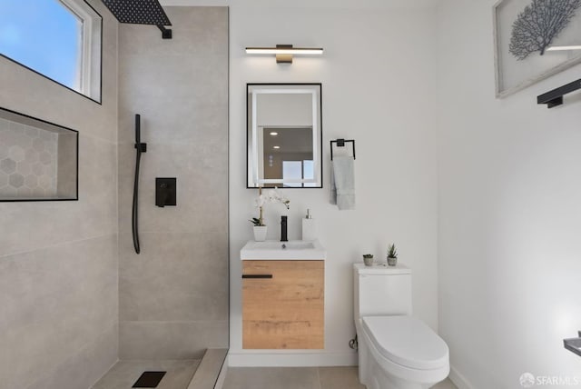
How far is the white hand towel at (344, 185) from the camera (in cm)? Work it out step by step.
Opposite edges: (342, 155), (344, 209)
Real size ≈ 39.3 cm
Apparent size = √((344 − 342)² + (209 − 155)²) = 54 px
Focal length ≈ 280 px
Distance = focal length × real size ÷ apparent size = 280 × 39.3 ÷ 54 = 203.8 cm
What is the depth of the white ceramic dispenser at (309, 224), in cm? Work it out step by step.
Opposite edges: (308, 208), (308, 240)
Real size ≈ 23.3 cm
Apparent size = 240 − 208 = 32 px
Distance = focal length × real size ÷ apparent size = 280 × 23.3 ÷ 32 = 203.9 cm
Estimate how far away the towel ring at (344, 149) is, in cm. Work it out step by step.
Opposite edges: (329, 149), (355, 149)
Real size ≈ 19.3 cm
Apparent size = 355 − 329 = 26 px
Distance = focal length × real size ÷ apparent size = 280 × 19.3 ÷ 26 = 207.8 cm
